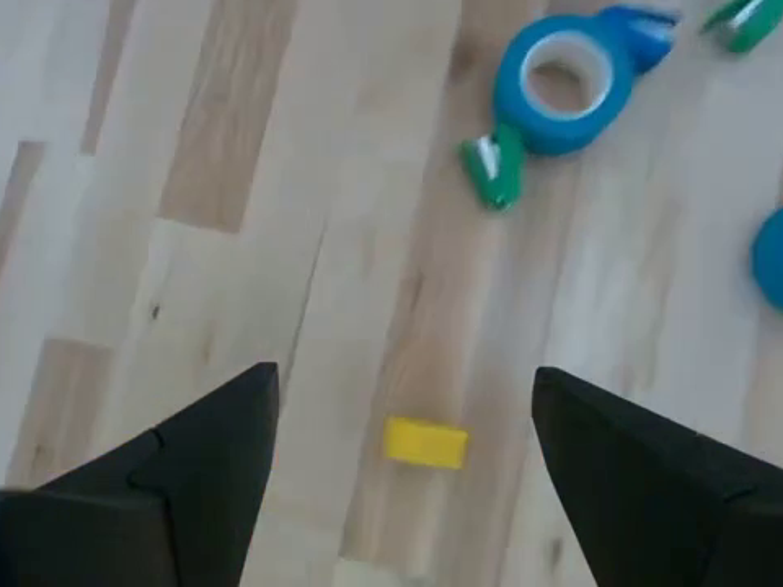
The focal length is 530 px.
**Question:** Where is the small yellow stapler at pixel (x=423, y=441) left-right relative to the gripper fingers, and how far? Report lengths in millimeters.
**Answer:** right 20

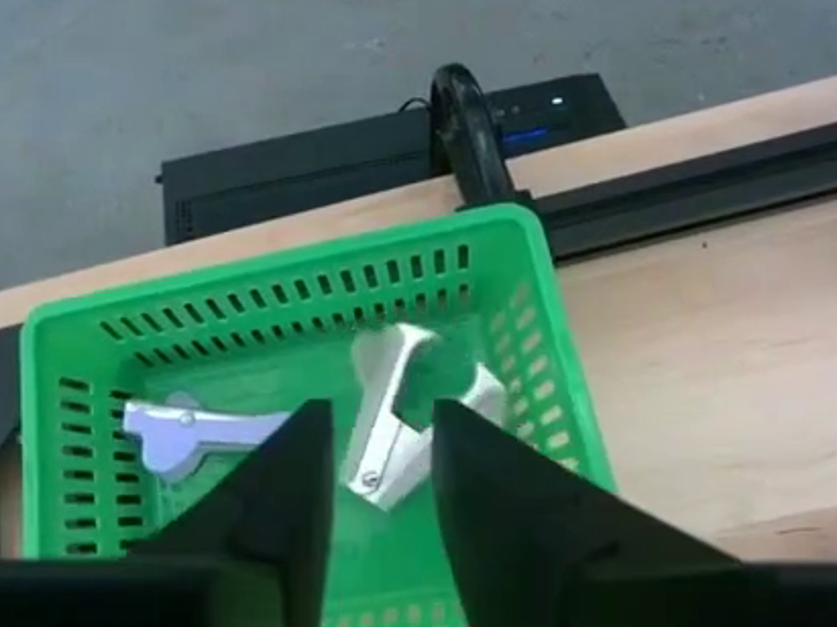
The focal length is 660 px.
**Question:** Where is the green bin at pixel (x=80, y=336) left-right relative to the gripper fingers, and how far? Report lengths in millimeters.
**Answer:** left 86

